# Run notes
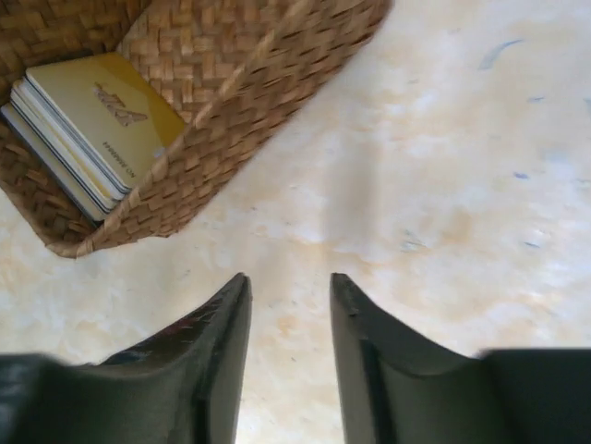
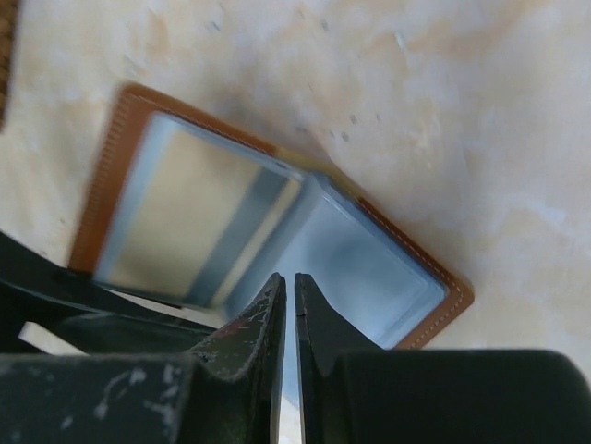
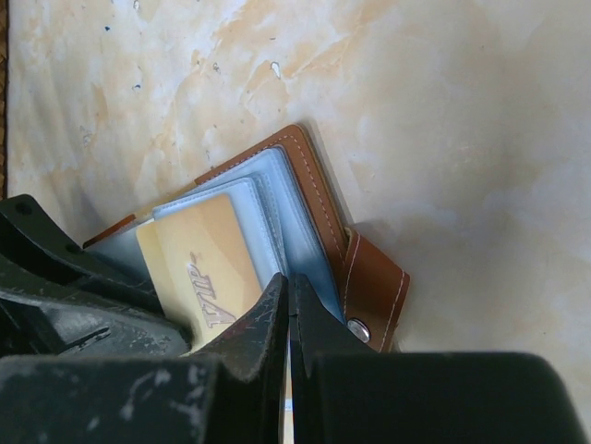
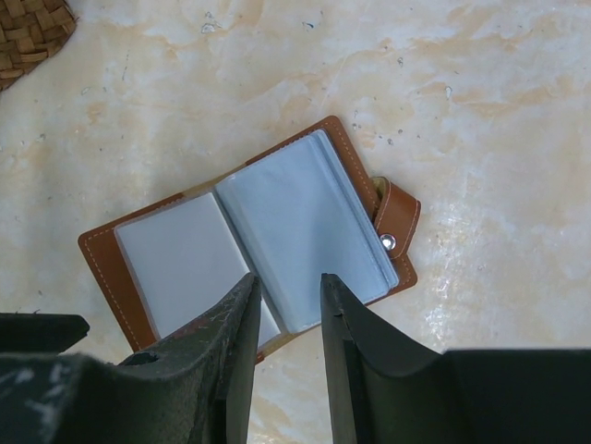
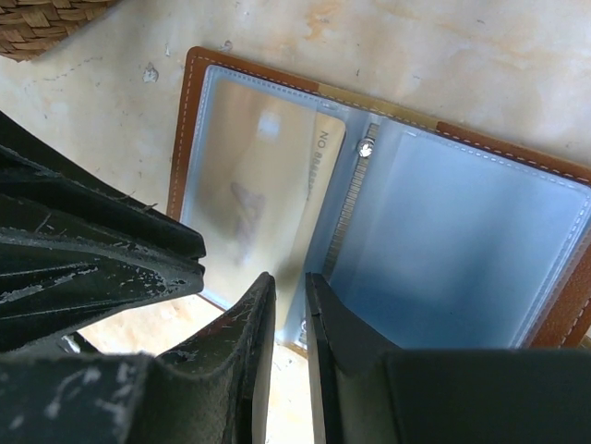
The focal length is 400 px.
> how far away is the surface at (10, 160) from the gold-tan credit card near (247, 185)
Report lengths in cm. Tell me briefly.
Just about 7.2 cm.
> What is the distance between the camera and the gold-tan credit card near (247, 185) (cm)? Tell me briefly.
Approximately 14.9 cm.
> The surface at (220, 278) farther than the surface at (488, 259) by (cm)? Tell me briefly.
That's about 5.6 cm.
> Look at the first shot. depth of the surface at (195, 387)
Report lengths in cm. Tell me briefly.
6.9 cm, roughly.
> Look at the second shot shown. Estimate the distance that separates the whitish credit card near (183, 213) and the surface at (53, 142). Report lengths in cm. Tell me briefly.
The distance is about 15.0 cm.
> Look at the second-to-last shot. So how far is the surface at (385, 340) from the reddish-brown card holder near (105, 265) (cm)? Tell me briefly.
Just about 16.3 cm.
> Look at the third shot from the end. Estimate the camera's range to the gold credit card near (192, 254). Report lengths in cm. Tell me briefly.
About 17.0 cm.
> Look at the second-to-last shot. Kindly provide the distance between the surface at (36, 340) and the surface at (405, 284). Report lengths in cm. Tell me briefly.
Somewhere around 19.6 cm.
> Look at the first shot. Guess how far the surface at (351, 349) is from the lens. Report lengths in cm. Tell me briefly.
9.5 cm or so.
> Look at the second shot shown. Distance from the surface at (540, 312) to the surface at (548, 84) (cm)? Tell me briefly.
Straight line: 7.8 cm.
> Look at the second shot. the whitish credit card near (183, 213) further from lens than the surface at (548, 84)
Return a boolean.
True
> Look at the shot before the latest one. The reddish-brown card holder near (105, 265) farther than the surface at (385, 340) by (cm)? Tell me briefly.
Estimated 11.7 cm.
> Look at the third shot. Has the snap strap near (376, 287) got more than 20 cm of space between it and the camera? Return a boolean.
False
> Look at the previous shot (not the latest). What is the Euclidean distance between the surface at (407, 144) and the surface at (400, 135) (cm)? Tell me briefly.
Approximately 0.6 cm.
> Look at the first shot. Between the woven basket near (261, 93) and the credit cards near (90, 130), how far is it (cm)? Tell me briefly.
~9.8 cm
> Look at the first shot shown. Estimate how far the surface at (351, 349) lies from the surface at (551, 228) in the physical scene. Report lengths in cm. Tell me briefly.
About 14.6 cm.
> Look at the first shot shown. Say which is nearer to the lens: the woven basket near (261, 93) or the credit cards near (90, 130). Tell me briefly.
The woven basket is nearer.
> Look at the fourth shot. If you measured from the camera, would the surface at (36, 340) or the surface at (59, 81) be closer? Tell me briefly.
The surface at (36, 340), I think.
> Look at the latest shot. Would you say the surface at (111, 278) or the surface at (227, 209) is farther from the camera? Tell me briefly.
Looks like the surface at (227, 209).
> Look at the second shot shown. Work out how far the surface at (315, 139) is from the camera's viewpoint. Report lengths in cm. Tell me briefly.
Looks like 16.6 cm.
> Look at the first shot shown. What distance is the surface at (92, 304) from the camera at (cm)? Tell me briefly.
It's roughly 28.5 cm from the lens.
